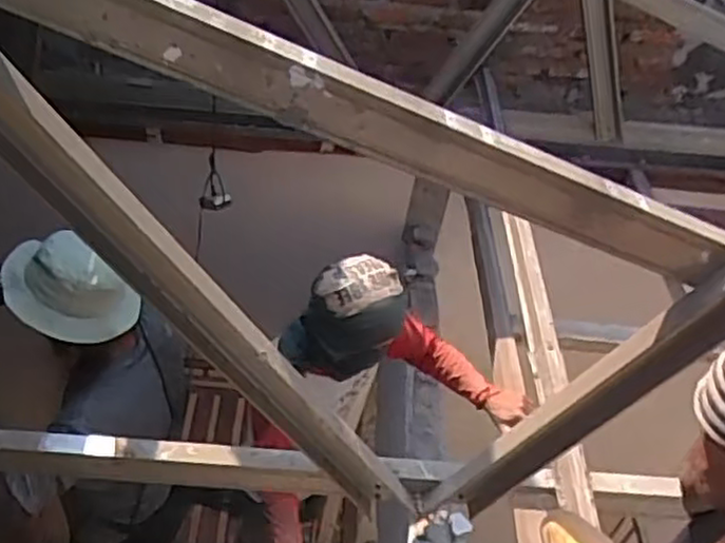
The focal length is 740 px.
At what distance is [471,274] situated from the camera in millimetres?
2653

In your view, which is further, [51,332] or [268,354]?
[51,332]

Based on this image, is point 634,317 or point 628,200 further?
point 634,317

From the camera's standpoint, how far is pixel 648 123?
96.02 inches

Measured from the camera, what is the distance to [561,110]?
2.41 metres

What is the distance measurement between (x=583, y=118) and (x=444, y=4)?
57.7 cm

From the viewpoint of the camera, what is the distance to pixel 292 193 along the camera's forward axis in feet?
8.10

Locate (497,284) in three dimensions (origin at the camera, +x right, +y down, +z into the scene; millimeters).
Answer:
(346, 32, 1956)

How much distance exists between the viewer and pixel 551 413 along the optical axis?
1117 millimetres

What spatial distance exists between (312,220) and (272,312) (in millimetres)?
341

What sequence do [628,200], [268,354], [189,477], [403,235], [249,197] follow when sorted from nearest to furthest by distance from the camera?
[628,200]
[268,354]
[189,477]
[249,197]
[403,235]

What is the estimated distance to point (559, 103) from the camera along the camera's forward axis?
2.44m

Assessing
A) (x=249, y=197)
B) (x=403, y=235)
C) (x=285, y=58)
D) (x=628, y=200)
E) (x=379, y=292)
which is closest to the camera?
(x=285, y=58)

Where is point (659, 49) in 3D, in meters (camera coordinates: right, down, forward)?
(0.900, -0.683, 2.334)

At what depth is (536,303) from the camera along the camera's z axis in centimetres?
161.5

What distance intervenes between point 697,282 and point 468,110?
1488mm

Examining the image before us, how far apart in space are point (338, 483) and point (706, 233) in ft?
2.29

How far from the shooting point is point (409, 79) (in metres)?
2.40

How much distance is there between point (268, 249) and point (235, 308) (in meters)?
1.48

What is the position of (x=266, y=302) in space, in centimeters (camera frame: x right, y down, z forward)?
(-32.4, 10.1, 244.0)

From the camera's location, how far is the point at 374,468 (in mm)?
1234

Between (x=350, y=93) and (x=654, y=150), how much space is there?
75.94 inches

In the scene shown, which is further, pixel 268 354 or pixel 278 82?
pixel 268 354
